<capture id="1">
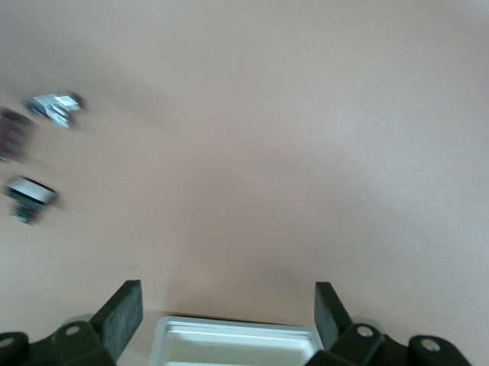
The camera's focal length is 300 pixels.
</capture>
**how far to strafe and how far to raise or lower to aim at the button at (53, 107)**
left: 22.7 cm / up: 14.2 cm

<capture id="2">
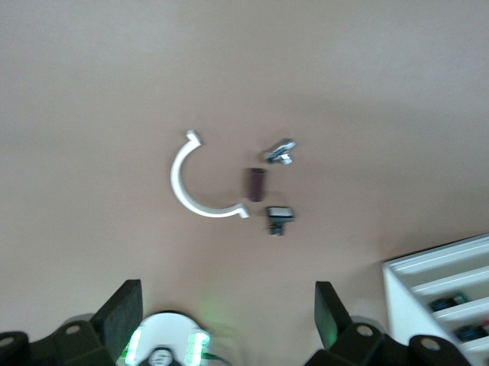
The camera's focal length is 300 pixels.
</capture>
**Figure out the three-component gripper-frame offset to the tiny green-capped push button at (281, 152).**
right: 7.3 cm / up: 9.0 cm / forward: 39.3 cm

